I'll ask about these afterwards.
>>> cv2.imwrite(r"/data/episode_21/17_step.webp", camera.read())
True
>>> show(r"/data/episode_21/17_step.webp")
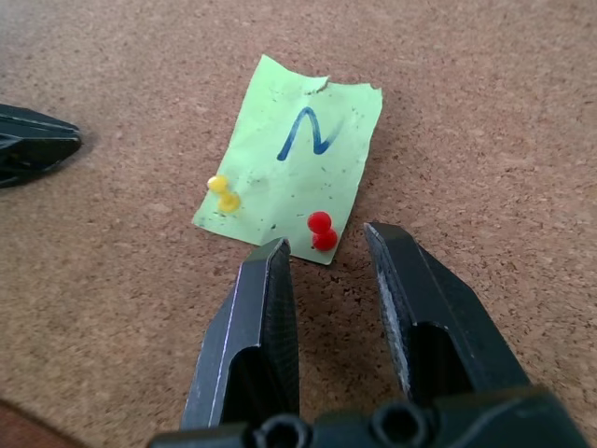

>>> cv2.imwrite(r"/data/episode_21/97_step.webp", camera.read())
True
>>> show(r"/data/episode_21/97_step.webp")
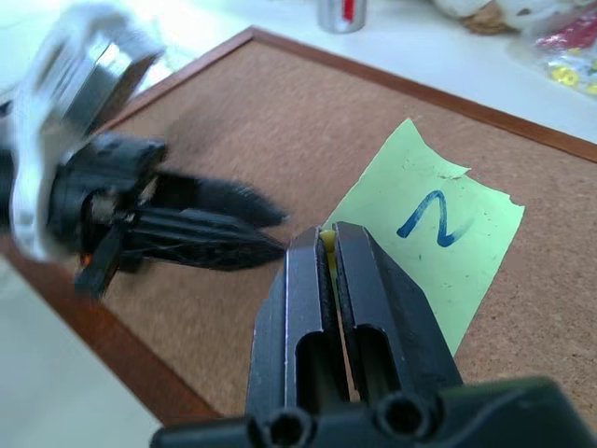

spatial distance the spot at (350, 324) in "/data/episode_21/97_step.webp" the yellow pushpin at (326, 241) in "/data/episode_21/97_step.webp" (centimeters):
3
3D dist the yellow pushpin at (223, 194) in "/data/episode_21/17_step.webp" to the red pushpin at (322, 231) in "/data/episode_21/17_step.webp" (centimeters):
4
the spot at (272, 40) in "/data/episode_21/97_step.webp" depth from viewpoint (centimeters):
36
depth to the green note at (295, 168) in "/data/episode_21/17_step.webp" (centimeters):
14
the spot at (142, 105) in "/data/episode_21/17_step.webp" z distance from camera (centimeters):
17
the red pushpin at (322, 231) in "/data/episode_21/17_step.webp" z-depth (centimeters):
11
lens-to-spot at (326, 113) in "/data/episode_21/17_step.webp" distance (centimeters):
15
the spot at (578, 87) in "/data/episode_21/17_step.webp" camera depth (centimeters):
14
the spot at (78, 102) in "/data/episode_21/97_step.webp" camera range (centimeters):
14
